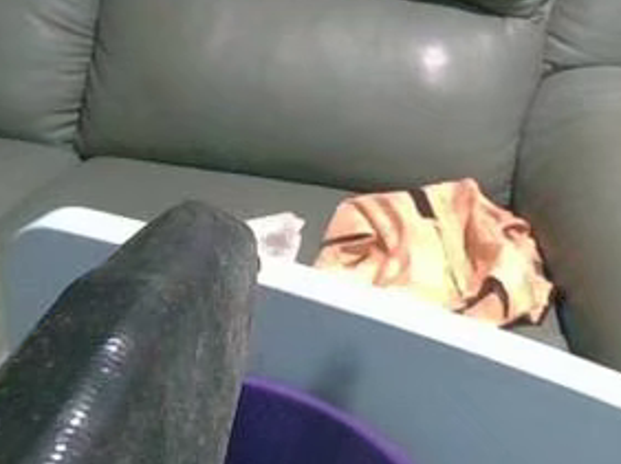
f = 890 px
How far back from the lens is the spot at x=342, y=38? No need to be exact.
39 in

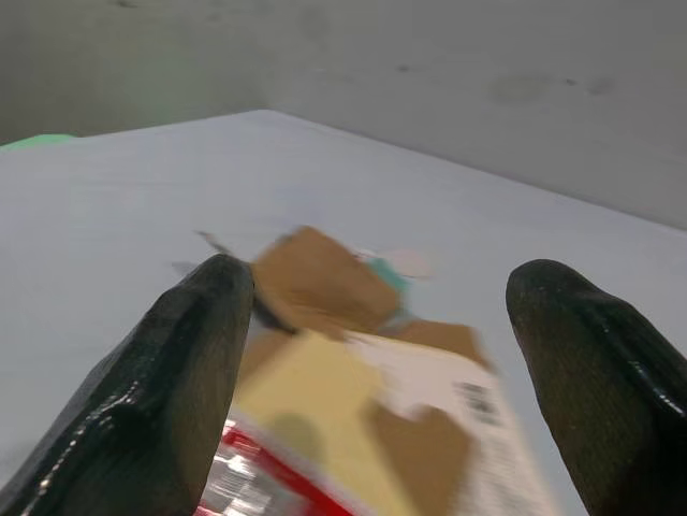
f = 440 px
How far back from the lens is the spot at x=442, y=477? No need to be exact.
6 in

